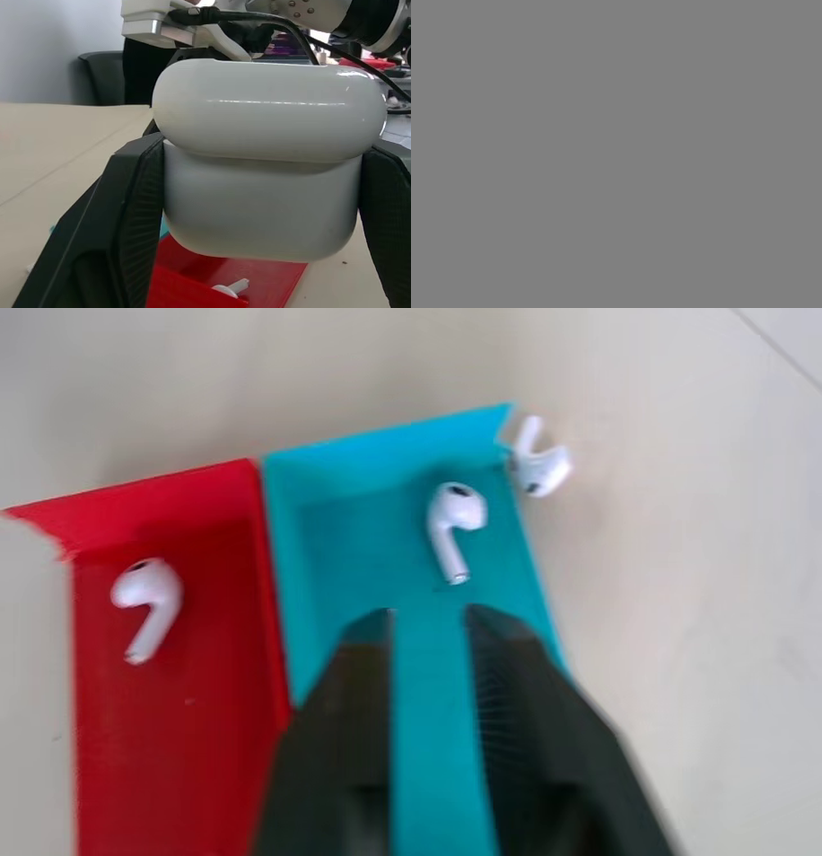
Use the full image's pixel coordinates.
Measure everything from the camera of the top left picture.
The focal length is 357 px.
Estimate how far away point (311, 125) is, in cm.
7.6
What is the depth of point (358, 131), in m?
0.077
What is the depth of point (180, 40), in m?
0.233
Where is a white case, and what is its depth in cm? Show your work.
Position in the image: (266, 166)
Edges: (164, 153), (360, 168)
Span in the image = sqrt((360 - 164)^2 + (168 - 153)^2) = 197 px
True span ≈ 4.8 cm
Distance = focal length * true span / span in the image = 357 * 4.8 / 197 = 8.7 cm
